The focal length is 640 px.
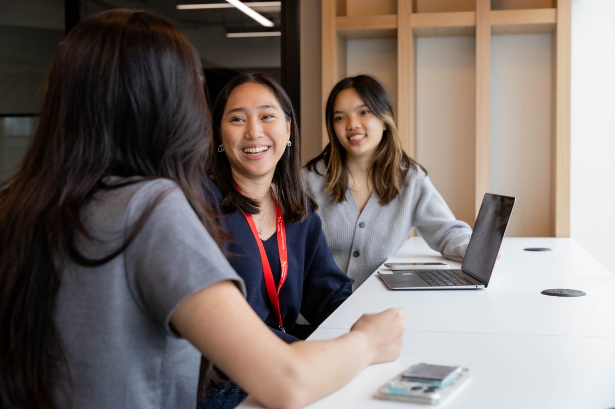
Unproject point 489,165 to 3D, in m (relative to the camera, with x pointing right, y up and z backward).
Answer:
(1.07, 0.23, -3.76)

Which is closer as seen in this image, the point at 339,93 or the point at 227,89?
the point at 227,89

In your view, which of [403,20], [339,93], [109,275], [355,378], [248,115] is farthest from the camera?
[403,20]

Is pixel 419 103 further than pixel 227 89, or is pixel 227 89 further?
pixel 419 103

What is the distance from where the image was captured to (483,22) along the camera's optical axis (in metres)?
3.63

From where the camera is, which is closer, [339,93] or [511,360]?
[511,360]

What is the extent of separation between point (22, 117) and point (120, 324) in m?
4.54

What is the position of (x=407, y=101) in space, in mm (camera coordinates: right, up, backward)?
(586, 602, -3754)

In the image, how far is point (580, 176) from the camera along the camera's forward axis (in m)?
3.85

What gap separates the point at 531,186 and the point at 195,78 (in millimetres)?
3252

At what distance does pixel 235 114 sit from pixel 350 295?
0.69 m

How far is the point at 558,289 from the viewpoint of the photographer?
1923 millimetres

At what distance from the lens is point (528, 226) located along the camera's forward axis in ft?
12.8

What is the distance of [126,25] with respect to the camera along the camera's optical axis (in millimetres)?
985

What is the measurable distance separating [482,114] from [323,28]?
105 centimetres

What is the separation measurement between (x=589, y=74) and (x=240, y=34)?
7.72ft

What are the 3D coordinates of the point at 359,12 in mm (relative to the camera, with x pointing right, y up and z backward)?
(328, 1210, -4039)

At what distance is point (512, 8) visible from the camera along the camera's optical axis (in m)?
3.86

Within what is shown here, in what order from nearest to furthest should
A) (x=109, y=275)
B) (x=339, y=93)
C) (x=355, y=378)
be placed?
(x=109, y=275) < (x=355, y=378) < (x=339, y=93)

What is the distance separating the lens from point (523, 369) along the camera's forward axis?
1.17m

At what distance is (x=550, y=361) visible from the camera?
4.00ft

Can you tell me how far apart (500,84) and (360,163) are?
1.50 meters

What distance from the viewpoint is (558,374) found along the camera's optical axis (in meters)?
1.14
